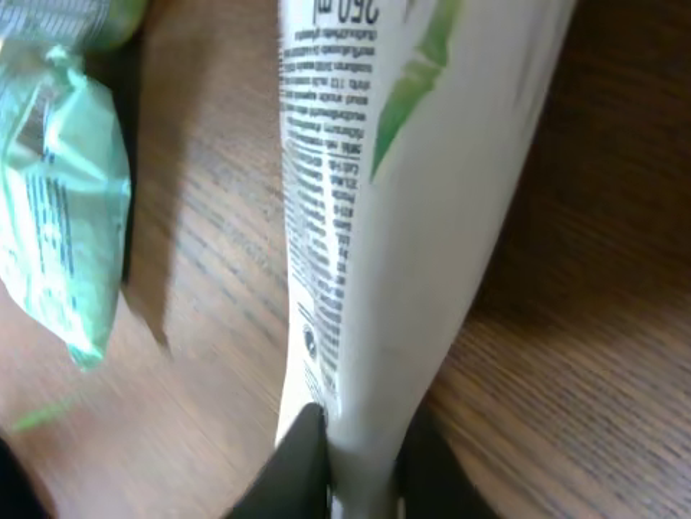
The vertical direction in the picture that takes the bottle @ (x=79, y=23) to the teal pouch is down.
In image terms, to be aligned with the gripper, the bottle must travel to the right.
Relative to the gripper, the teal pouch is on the left.
